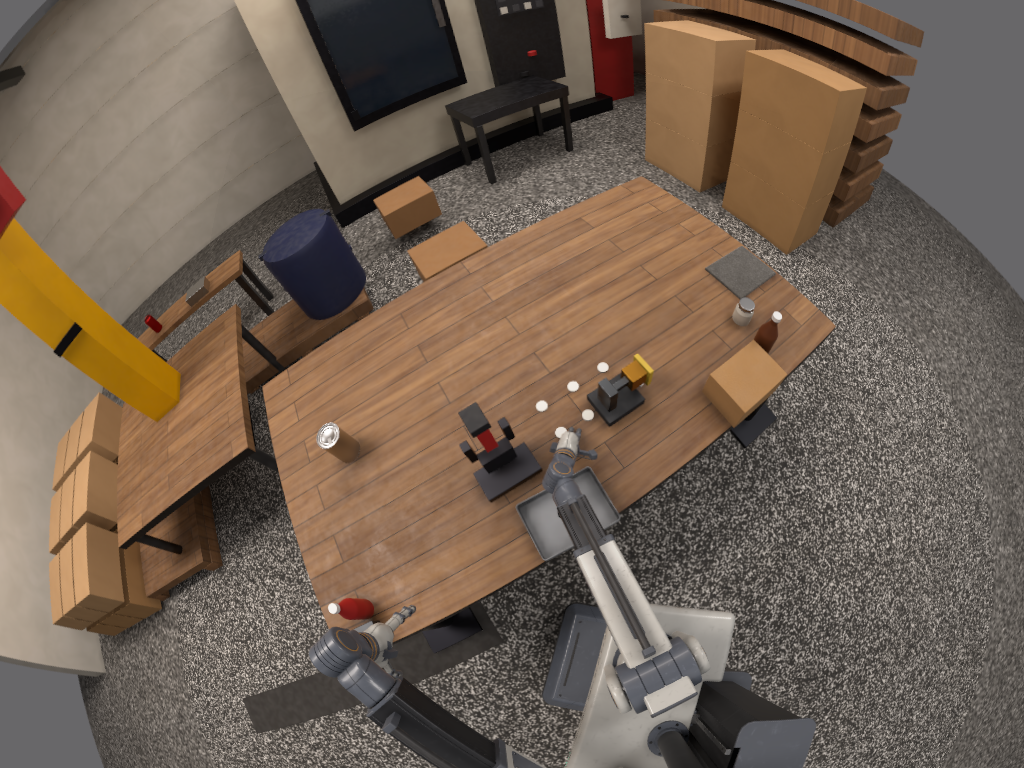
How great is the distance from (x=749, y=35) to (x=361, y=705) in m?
5.352

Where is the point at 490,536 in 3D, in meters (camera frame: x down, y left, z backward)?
(0.436, 0.061, -1.085)

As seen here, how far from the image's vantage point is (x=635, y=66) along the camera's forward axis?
4.584 metres

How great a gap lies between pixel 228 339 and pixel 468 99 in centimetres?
293.7

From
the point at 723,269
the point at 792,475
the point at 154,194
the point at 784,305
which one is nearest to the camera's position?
the point at 784,305

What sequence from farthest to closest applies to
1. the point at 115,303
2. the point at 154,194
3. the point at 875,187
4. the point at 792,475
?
the point at 115,303, the point at 154,194, the point at 875,187, the point at 792,475

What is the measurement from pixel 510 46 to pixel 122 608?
576.8 cm

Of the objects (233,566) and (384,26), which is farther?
(384,26)

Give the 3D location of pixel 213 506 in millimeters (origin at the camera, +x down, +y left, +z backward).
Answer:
(894, 2179, -2252)

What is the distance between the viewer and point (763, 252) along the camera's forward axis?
248.8 cm

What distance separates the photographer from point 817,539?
5.025ft

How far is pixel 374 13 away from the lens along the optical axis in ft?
6.936

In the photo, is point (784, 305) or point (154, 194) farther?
point (154, 194)

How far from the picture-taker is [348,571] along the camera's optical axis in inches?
42.91

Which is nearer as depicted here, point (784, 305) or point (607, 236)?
point (784, 305)

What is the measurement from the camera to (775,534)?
5.280 ft

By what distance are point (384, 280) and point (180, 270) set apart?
13.489ft

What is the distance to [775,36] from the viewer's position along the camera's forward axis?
1.947 meters

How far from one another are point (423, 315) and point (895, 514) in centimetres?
274.1

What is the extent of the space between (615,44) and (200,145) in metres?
5.285

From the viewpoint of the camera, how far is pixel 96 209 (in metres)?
2.840

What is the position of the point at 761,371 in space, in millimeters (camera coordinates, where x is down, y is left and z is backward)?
(-38, -762, -1057)

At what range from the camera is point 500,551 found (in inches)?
41.66
